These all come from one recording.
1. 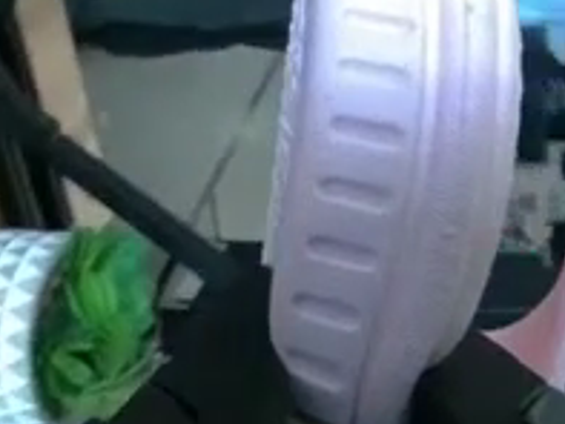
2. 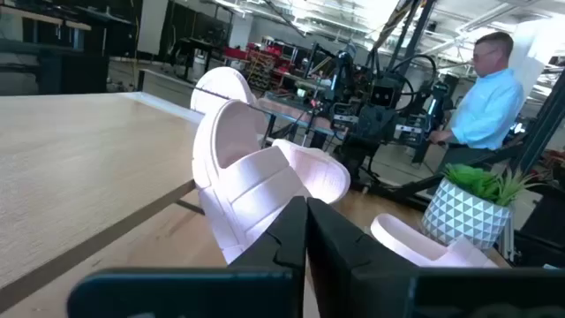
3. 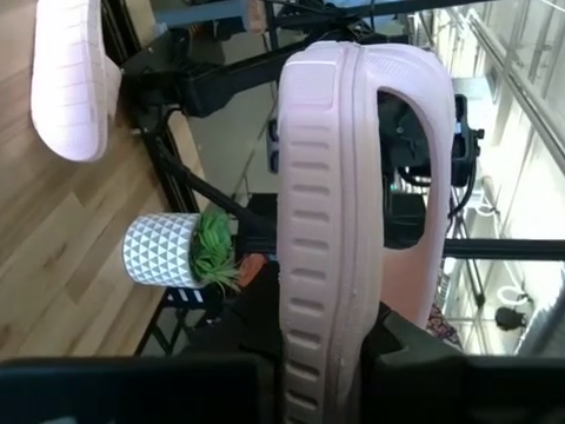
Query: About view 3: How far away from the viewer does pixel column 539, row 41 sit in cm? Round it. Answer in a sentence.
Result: Pixel column 539, row 41 sits about 418 cm away.
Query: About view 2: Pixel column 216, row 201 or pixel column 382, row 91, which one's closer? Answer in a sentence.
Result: Pixel column 216, row 201 is closer.
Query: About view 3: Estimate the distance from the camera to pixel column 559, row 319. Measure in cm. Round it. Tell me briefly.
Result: Looks like 324 cm.
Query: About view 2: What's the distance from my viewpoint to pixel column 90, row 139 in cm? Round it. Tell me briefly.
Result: 22 cm or so.
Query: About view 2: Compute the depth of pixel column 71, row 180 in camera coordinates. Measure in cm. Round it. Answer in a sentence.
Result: Pixel column 71, row 180 sits about 17 cm away.
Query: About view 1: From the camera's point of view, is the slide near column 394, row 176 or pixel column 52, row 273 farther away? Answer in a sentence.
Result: Pixel column 52, row 273 lies farther out.
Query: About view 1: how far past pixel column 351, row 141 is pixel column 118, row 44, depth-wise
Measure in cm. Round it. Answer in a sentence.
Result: I'd say 58 cm.
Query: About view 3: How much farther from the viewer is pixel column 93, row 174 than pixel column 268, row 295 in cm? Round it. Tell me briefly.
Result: 49 cm.
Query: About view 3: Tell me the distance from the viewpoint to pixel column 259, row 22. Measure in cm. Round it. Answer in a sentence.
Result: That's 156 cm.
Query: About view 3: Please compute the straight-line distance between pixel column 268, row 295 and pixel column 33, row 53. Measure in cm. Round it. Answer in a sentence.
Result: That's roughly 54 cm.
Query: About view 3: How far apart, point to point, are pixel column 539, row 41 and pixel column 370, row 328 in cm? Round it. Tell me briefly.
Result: ~529 cm
